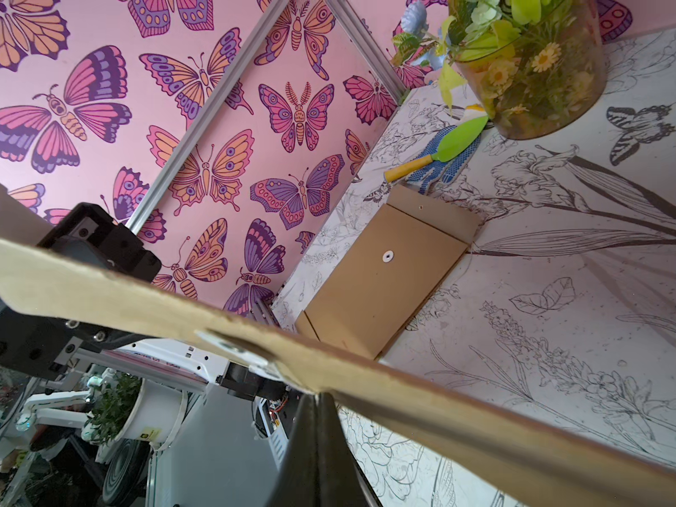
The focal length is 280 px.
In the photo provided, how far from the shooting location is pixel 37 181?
54.2cm

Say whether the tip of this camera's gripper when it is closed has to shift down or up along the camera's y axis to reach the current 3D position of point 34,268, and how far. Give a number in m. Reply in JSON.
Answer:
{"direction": "up", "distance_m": 0.044}

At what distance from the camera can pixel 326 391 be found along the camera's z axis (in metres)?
0.09

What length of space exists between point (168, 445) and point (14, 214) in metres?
0.94

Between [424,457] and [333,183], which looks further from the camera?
[333,183]

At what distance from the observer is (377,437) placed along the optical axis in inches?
16.76

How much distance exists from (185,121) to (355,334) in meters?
0.59

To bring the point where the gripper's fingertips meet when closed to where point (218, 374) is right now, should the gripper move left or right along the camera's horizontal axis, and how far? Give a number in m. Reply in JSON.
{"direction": "left", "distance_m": 0.205}

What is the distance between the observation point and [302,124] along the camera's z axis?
2.564 ft

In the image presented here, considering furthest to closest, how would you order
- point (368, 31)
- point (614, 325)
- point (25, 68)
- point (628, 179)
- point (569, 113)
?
point (368, 31) > point (25, 68) > point (569, 113) > point (628, 179) > point (614, 325)

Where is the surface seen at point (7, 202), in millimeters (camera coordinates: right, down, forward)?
(-166, -24, 129)

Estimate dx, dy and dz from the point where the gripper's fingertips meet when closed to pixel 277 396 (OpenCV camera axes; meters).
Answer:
(-0.116, 0.218, 0.471)

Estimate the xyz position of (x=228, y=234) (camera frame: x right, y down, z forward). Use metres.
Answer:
(-0.305, -0.050, 0.766)

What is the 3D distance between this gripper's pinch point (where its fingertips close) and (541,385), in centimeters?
33.7

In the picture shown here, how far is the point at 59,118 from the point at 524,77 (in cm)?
83.4

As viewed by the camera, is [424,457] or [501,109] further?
[501,109]

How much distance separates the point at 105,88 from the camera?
557 millimetres

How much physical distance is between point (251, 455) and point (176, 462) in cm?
35.1

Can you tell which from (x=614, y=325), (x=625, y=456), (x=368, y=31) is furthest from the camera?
(x=368, y=31)

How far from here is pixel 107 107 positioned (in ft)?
1.86

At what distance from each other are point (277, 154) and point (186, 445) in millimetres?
788

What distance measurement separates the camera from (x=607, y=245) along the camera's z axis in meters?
0.35

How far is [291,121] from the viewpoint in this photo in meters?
0.76

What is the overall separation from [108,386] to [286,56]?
0.98m

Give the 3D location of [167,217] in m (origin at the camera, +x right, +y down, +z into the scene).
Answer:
(-0.429, -0.084, 0.680)

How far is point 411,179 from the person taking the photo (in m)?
0.63
